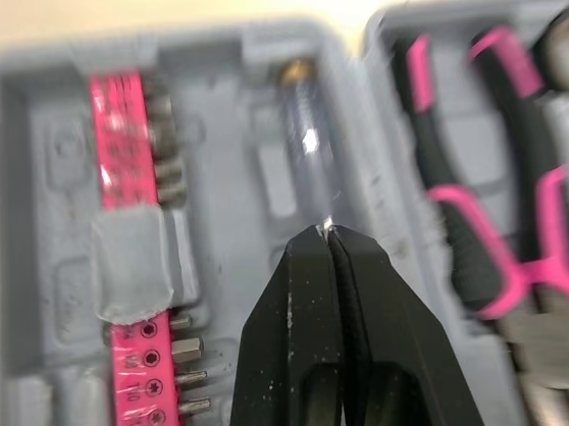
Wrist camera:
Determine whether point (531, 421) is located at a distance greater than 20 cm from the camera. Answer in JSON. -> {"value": false}
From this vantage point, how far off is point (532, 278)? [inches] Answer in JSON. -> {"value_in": 4.7}
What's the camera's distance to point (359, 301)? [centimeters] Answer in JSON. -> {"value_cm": 6.6}
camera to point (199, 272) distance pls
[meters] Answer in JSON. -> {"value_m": 0.121}
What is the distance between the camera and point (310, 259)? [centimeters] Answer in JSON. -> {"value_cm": 7.5}
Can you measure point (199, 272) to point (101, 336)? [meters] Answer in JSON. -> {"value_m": 0.034}
